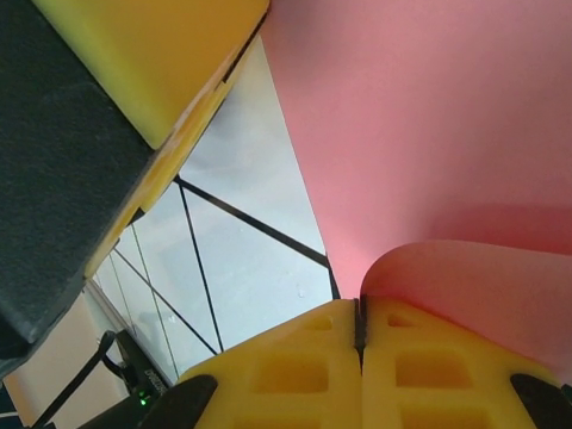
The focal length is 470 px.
Which way must you shift to be aligned with the pink sheet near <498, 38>: left or right?
Right.

How far are the gripper fingertips from the white tile near <241, 161> (meters)? Roughly is fine.
0.07 m.

vertical offset, wrist-cam image, gripper line to the pink sheet
Answer in meters. Roughly is fine.
Up: 0.06 m.

